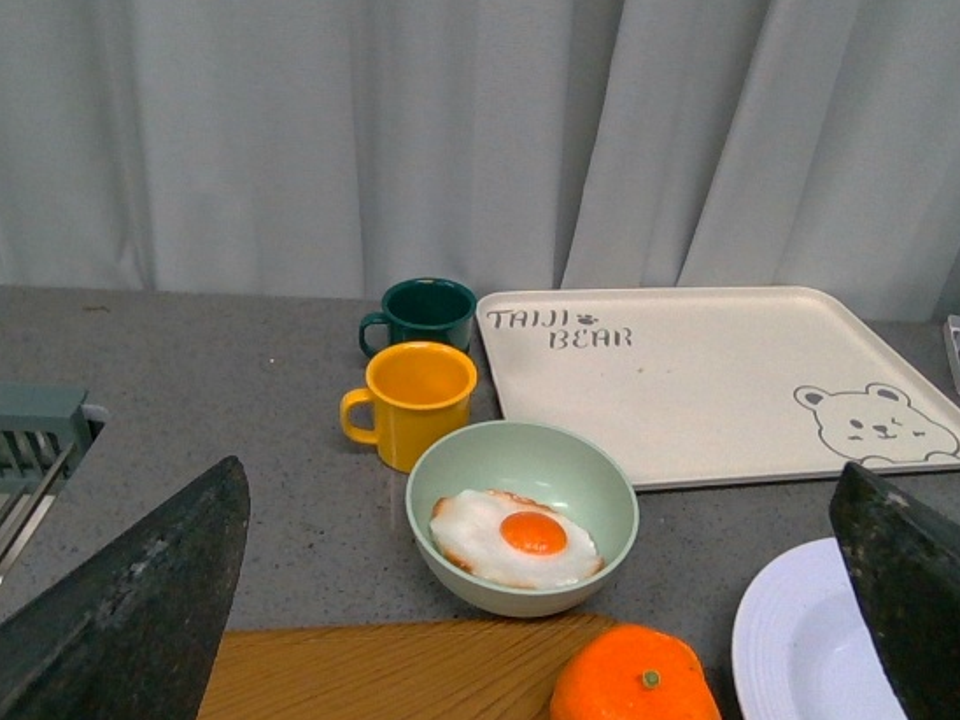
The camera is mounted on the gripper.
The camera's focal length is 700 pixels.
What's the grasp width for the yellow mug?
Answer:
7 cm
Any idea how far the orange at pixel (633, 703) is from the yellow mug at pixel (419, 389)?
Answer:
27 cm
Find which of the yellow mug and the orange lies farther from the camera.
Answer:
The yellow mug
